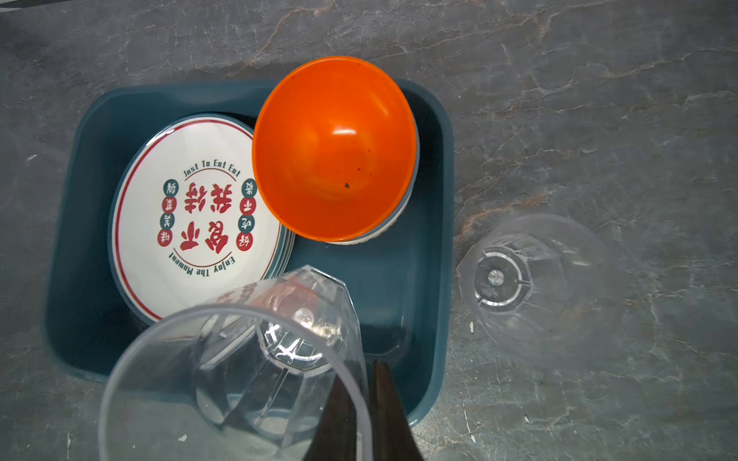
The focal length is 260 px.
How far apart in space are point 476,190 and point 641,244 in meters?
0.142

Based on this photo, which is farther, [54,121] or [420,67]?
[54,121]

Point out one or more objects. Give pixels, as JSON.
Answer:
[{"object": "held tumbler", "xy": [239, 379]}]

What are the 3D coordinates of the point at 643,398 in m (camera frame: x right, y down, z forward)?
(0.233, 0.131, 0.212)

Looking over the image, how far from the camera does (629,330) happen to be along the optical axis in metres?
0.219

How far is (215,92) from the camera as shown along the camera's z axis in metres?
0.238

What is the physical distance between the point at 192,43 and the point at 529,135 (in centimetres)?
41.2

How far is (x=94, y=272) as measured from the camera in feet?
0.868

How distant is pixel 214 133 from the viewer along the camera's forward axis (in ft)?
0.856

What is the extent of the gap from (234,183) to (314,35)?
18.9 centimetres

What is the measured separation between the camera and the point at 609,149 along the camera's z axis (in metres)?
0.237

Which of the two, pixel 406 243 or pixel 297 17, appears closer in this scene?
pixel 406 243

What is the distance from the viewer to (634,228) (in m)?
0.227

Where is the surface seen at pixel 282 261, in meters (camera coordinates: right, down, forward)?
(-0.070, 0.027, 0.232)

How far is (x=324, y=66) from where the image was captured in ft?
0.561

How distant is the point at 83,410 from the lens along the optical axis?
29.8 centimetres

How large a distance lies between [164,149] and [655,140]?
474 millimetres
